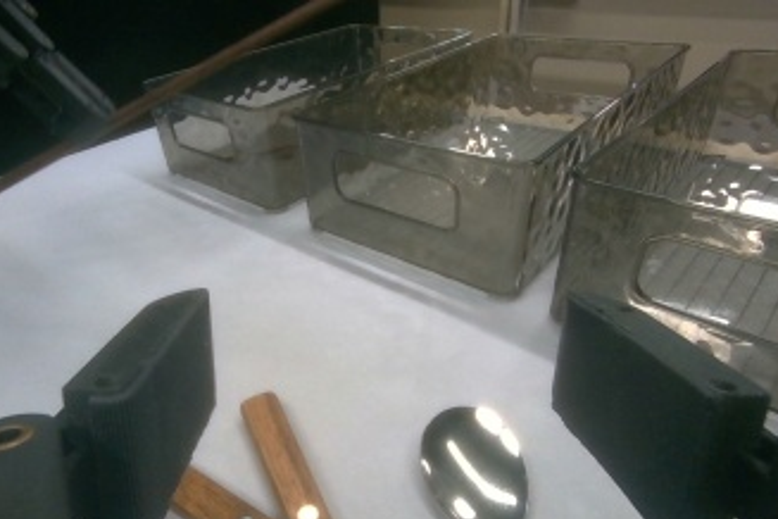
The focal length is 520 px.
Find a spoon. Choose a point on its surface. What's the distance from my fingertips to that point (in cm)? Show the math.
Where the fingertips would meet: pixel (377, 316), depth ≈ 11.2 cm
Spoon: pixel (472, 460), depth ≈ 18.5 cm
Ahead = object depth − fingertip depth = 18.5 − 11.2 = 7.3 cm
Right of the fingertips ≈ 4.0 cm
Down from the fingertips ≈ 5.6 cm
Distance = √(ahead² + right² + down²) = √(7.3² + 4.0² + 5.6²) = 10.0 cm
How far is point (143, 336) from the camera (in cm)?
7.9
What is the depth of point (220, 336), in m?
0.27
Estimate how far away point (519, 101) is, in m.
0.47
